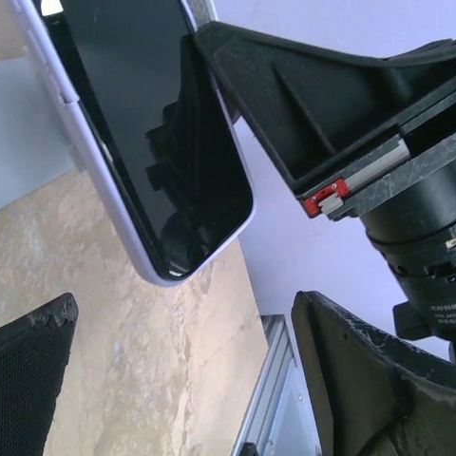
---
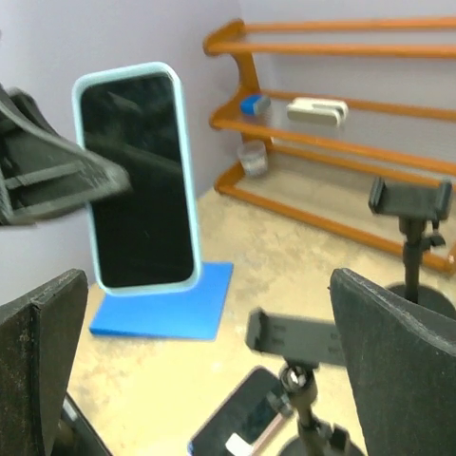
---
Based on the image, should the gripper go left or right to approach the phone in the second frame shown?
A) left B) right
A

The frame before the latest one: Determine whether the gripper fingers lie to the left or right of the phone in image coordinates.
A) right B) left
A

